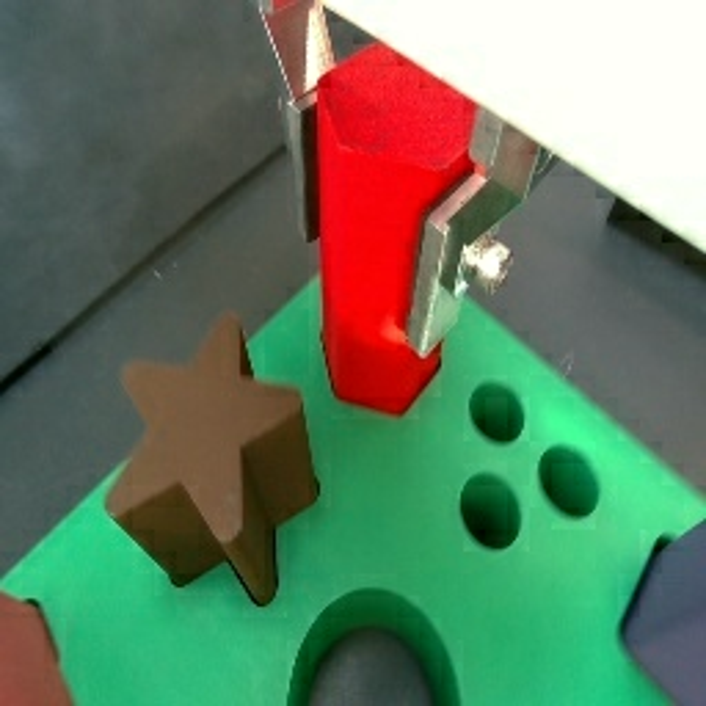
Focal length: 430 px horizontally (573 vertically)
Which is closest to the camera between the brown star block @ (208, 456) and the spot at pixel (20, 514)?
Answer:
brown star block @ (208, 456)
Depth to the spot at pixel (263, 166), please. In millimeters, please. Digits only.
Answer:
327
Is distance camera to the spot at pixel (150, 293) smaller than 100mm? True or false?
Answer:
false
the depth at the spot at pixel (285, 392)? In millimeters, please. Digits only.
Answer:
121
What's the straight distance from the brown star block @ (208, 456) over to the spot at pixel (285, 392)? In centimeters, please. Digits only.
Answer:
2.4
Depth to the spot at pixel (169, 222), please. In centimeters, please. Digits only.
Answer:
28.9
